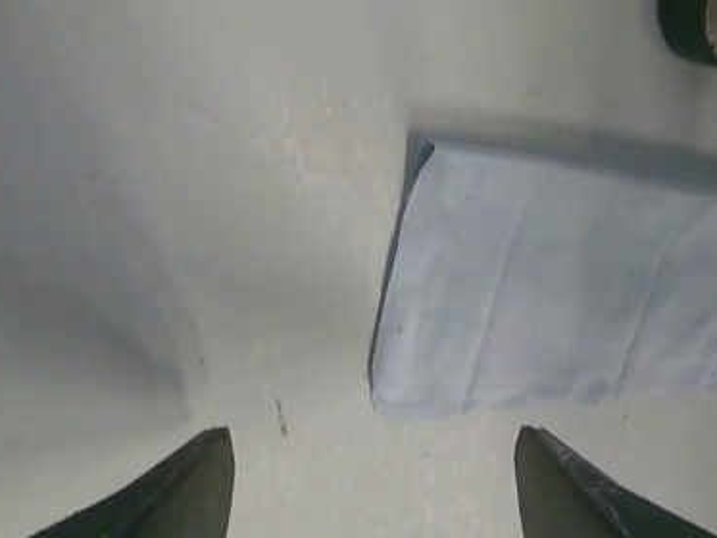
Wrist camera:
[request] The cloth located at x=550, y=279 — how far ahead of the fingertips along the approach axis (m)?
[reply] 0.050 m along the approach axis.
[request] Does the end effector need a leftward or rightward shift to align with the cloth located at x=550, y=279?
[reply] Confirmed: right.
